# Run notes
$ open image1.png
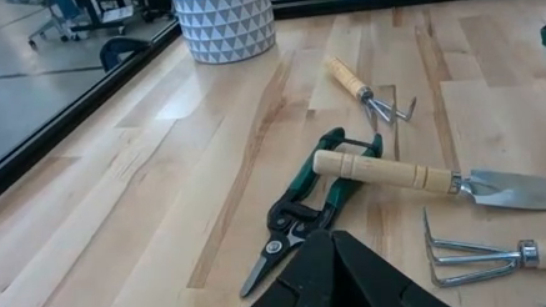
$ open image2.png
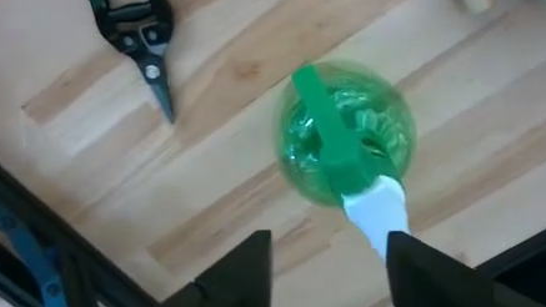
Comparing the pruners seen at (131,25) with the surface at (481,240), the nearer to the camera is the pruners seen at (131,25).
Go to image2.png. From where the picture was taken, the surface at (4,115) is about 27.5 centimetres away.
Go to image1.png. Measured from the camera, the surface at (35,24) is 519.6 centimetres away.
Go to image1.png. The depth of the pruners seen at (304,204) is 29.5 centimetres.
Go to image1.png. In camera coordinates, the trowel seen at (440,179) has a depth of 26.2 centimetres.
